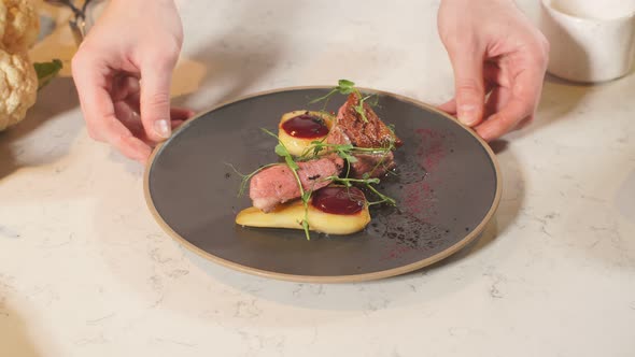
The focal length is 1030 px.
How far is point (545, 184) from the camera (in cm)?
84.2
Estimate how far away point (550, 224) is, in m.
0.797
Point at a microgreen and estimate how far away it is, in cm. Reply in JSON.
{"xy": [295, 173], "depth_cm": 76.7}
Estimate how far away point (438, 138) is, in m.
0.852
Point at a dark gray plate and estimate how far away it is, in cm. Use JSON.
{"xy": [381, 250], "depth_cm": 73.7}
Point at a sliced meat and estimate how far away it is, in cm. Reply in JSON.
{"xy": [287, 184], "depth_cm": 76.2}
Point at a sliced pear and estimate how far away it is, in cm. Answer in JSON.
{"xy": [297, 216], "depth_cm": 75.7}
